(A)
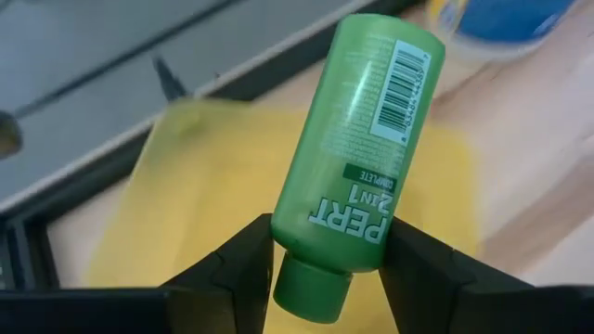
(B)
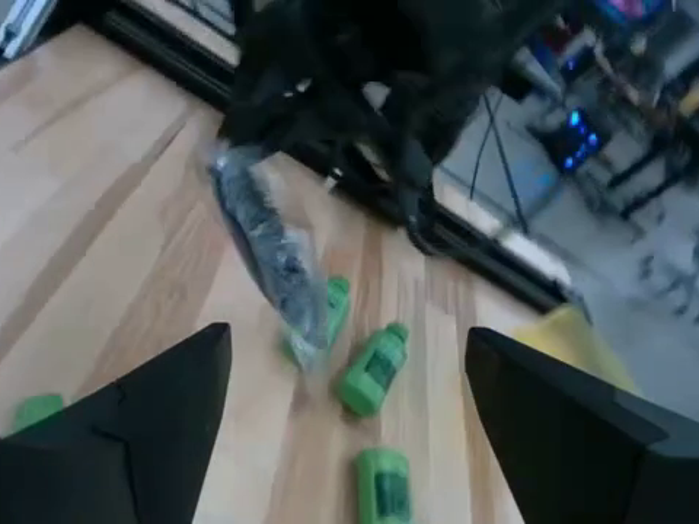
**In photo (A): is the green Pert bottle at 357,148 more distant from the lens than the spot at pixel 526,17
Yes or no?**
No.

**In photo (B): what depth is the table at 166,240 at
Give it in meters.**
The image puts the table at 166,240 at a depth of 0.367 m.

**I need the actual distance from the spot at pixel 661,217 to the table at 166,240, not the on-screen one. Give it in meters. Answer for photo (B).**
The real-world distance between the spot at pixel 661,217 and the table at 166,240 is approximately 4.966 m.

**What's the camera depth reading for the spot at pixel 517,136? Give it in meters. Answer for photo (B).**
The camera is separated from the spot at pixel 517,136 by 4.853 m.

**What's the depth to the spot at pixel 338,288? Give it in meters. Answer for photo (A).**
The spot at pixel 338,288 appears at a camera distance of 0.085 m.

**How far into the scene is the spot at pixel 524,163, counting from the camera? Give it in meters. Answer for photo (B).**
The camera sees the spot at pixel 524,163 at a depth of 4.577 m.

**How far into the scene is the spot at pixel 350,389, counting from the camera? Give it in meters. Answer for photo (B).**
The z-distance from the camera to the spot at pixel 350,389 is 0.363 m.

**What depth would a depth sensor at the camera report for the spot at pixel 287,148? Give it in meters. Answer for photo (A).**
The depth at the spot at pixel 287,148 is 0.254 m.

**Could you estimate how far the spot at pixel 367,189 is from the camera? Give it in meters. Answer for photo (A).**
The depth of the spot at pixel 367,189 is 0.082 m.

